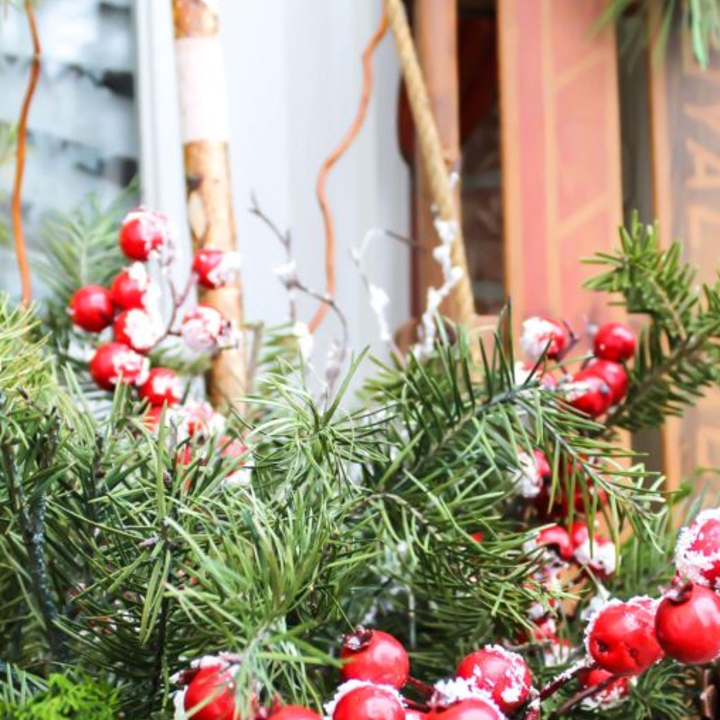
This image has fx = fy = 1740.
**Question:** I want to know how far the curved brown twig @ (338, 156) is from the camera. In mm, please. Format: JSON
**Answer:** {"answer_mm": 819}

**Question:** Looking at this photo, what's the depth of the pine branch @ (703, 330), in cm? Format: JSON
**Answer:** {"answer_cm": 64.2}

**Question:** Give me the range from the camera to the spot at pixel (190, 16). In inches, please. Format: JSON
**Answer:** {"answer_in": 27.2}

